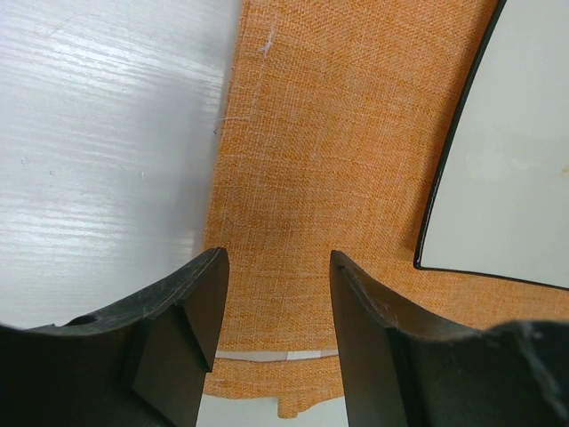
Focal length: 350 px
- pixel [214, 308] depth estimate (mm): 124
- pixel [376, 371] depth estimate (mm): 68
- pixel [50, 26] depth estimate (mm): 148
- pixel [274, 403] depth estimate (mm): 244
- pixel [294, 301] depth estimate (mm): 217
- pixel [238, 18] depth estimate (mm): 167
